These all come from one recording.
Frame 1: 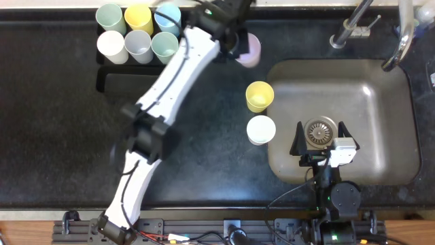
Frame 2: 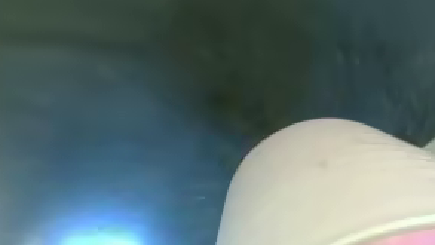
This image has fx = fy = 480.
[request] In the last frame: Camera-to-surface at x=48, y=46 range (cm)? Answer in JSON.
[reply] {"result_cm": 18.3}
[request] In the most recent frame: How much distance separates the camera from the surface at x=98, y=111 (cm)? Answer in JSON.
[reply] {"result_cm": 19.3}
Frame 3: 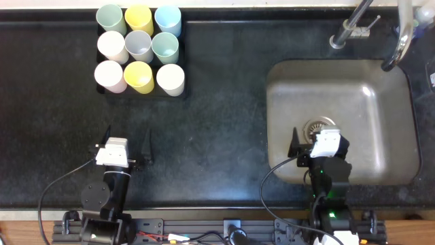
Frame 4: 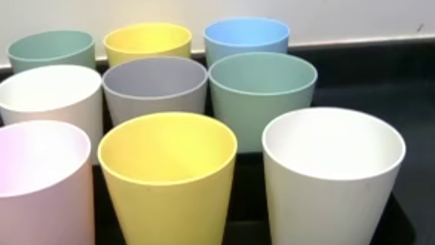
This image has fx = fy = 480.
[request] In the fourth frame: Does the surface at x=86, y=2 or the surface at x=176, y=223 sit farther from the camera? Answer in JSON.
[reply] {"result": "surface at x=86, y=2"}
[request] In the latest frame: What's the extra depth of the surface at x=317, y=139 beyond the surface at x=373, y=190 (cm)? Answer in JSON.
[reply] {"result_cm": 4.9}
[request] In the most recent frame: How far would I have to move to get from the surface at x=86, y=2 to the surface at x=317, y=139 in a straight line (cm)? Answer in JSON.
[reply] {"result_cm": 27.1}
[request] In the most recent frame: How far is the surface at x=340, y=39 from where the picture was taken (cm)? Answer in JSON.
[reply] {"result_cm": 50.7}
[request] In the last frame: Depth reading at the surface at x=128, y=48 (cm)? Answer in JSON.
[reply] {"result_cm": 43.3}
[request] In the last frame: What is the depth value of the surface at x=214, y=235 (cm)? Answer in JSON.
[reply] {"result_cm": 26.9}
